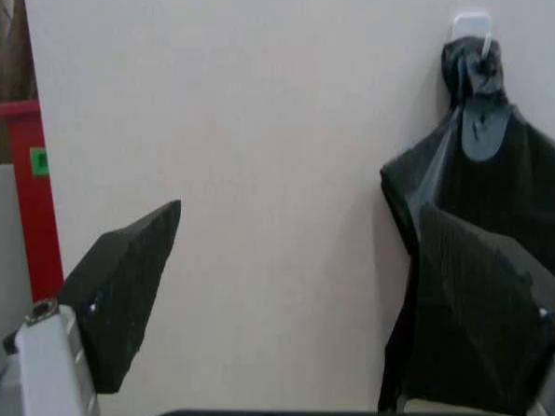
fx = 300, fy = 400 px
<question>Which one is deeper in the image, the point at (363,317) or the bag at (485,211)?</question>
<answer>point at (363,317)</answer>
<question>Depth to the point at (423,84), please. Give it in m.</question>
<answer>0.43</answer>
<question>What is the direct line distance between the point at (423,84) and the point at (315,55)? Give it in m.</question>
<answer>0.15</answer>
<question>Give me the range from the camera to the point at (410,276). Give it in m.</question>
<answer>0.39</answer>
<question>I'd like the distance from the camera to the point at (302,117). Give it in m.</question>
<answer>0.43</answer>
